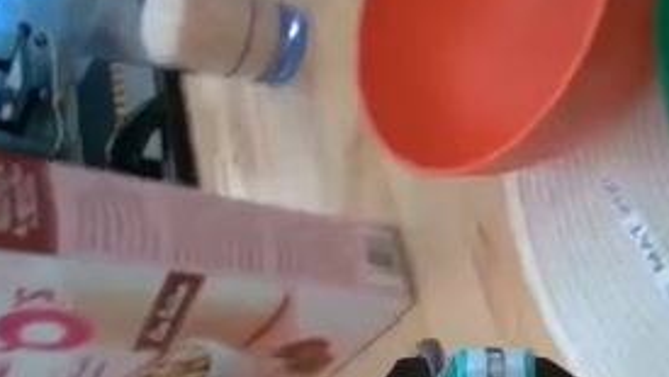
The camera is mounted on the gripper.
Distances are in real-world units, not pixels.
Determine the distance from the point at <441, 351> to the point at <546, 188>. Straight line: 10.5 cm.
How far does the camera sit from the point at <441, 351>? Its depth is about 41.0 cm.
Is the point at <295, 115> less than 24 cm out from the lens? no
The point at <478, 6>: more than 20 cm from the lens or not? yes
